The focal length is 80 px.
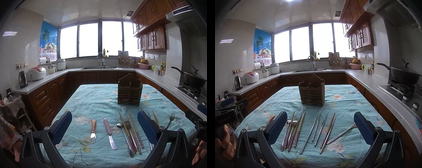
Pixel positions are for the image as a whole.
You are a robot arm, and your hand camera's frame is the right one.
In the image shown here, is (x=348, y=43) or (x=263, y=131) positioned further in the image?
(x=348, y=43)

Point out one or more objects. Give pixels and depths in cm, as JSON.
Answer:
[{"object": "floral tablecloth", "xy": [344, 103], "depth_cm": 43.9}, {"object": "wooden slatted holder", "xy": [311, 95], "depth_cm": 43.1}]

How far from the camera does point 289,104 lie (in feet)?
1.50

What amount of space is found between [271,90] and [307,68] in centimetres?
120.0

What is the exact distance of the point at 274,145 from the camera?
18.6 centimetres

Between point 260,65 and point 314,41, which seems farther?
point 314,41

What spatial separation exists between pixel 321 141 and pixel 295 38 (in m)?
2.52

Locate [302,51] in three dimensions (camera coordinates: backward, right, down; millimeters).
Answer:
(-2112, -512, -1100)

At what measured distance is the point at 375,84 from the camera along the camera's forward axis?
58.8 centimetres

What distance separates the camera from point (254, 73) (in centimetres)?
103.0

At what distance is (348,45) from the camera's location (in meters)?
2.02

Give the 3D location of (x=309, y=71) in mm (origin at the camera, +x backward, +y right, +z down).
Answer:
(-1573, -206, -335)

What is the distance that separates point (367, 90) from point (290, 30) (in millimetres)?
2542

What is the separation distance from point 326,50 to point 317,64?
19.63 inches

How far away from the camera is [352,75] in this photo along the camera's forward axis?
99.6 centimetres

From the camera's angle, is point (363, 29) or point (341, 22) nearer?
point (363, 29)

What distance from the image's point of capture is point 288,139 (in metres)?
0.22

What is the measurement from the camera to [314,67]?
199.2 centimetres
